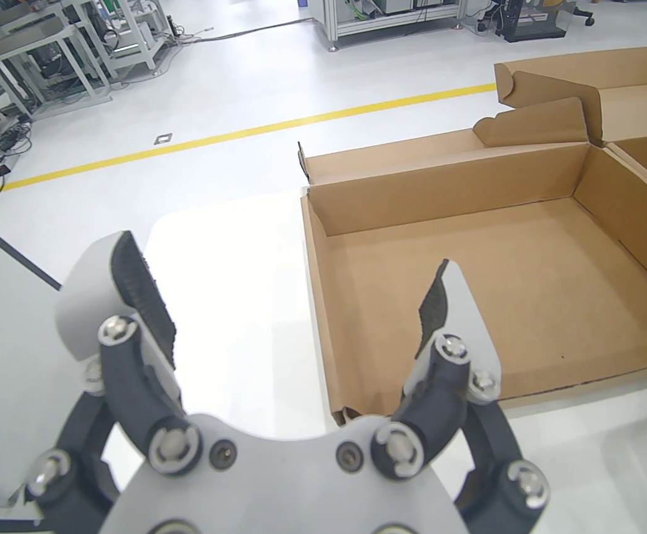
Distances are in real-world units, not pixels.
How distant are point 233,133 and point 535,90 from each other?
1848 millimetres

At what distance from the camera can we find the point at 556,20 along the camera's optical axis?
2.32 metres

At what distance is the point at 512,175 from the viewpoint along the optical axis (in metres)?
0.34

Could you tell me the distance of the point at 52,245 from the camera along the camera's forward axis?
4.703 feet

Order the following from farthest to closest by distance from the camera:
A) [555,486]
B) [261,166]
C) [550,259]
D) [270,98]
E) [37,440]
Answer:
[270,98], [261,166], [37,440], [550,259], [555,486]

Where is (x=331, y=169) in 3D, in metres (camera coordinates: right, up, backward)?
(0.015, 0.172, -0.525)

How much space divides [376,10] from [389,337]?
3.18m

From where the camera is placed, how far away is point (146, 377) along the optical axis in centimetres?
7.1

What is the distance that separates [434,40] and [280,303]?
3.04 m

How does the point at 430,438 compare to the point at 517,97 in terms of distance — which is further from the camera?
the point at 517,97

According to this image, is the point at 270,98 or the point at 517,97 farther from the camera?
the point at 270,98

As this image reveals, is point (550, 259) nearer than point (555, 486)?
No

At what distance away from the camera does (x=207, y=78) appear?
2525 millimetres

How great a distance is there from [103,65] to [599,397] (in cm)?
431.4

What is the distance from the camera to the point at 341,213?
343mm

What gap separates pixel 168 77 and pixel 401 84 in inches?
90.78

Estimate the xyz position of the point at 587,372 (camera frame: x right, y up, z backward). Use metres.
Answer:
(0.206, -0.083, -0.248)

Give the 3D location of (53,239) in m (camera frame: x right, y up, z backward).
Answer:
(-1.516, 0.148, -1.461)

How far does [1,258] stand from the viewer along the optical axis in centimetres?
38.5

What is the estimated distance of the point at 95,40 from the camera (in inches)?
96.80

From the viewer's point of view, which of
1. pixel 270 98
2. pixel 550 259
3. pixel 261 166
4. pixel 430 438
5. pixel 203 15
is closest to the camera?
pixel 430 438

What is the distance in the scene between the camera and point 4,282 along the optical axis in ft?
1.27

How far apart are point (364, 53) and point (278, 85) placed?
81.3cm
